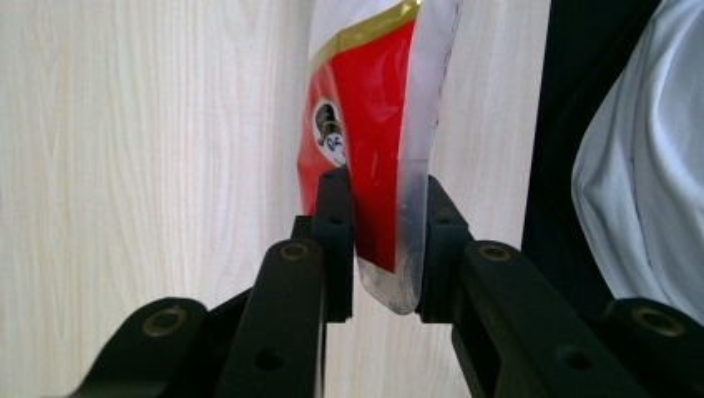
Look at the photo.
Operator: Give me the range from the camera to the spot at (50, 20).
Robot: 31.8 cm
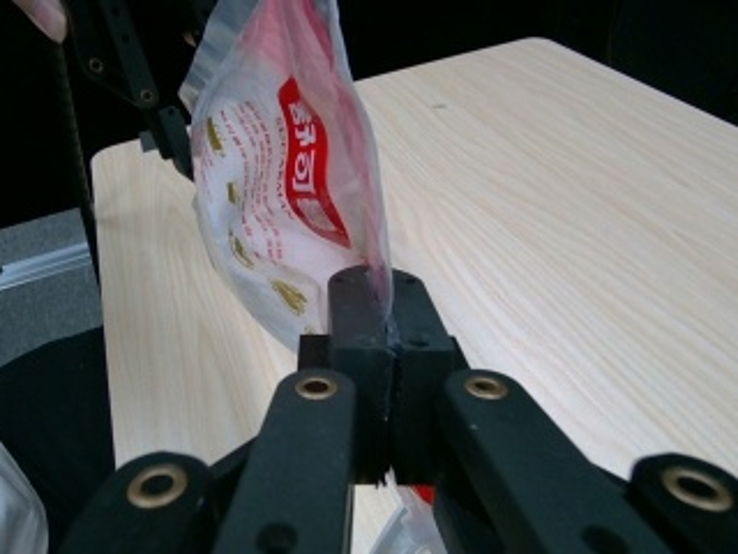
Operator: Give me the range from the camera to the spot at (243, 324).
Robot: 35.2 cm
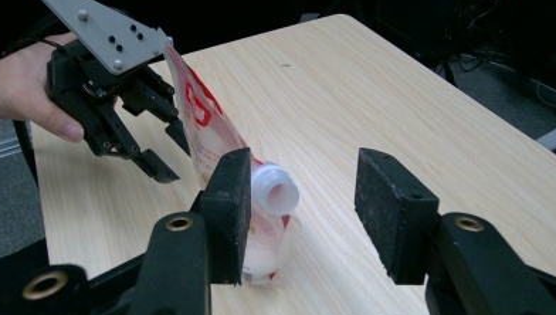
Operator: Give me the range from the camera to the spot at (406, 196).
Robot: 7.3 cm
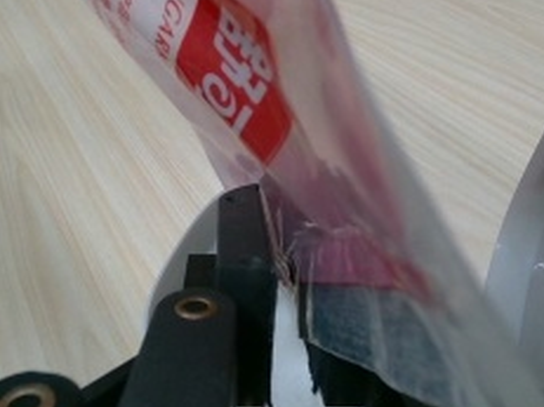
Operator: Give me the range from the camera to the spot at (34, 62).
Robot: 41.1 cm
